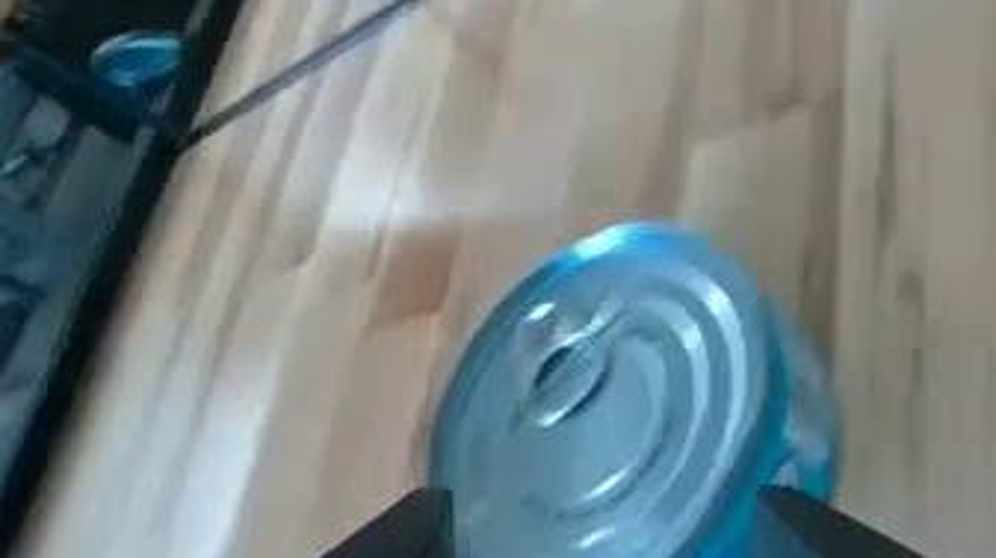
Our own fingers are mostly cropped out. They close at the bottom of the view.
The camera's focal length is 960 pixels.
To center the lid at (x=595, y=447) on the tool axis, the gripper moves 0.3 centimetres right and 2.3 centimetres down.
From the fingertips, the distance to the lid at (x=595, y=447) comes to 7.8 centimetres.
